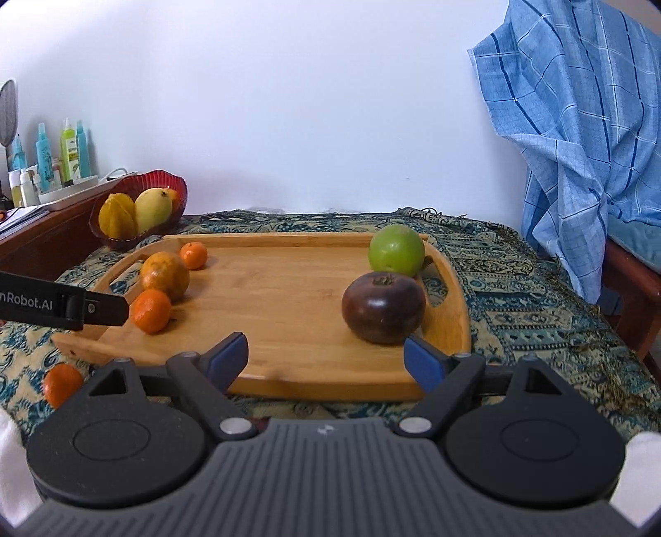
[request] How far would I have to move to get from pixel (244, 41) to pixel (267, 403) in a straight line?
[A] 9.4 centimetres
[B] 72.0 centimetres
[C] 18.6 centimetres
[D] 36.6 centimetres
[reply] B
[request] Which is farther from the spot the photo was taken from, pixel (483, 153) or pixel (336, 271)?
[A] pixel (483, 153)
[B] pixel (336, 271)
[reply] A
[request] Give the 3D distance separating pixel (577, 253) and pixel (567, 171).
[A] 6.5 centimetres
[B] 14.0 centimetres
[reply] B
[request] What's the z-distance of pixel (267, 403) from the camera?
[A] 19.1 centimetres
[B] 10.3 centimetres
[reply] A
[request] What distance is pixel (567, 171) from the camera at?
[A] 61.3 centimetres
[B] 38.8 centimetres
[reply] B
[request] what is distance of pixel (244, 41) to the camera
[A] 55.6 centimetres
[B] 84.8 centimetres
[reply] A
